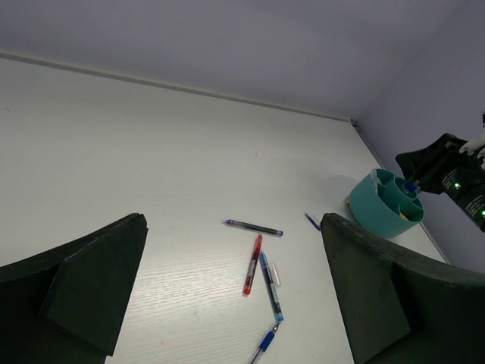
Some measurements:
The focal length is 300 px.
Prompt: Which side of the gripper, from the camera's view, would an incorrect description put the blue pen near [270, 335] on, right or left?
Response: Left

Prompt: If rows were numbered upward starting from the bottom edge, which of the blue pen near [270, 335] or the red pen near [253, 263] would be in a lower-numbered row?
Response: The blue pen

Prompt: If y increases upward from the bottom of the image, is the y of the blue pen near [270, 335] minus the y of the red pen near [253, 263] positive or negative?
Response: Negative

